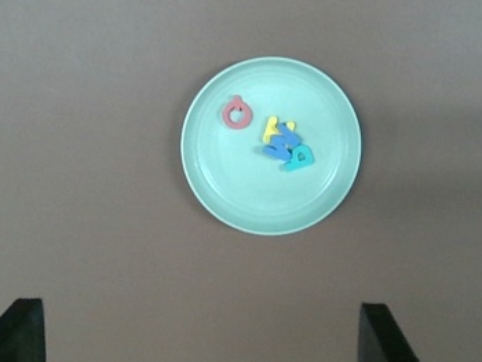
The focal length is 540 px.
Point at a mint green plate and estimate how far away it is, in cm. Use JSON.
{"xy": [243, 185], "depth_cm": 61.6}
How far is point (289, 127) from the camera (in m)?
0.60
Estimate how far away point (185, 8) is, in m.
0.59
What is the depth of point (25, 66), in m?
0.60
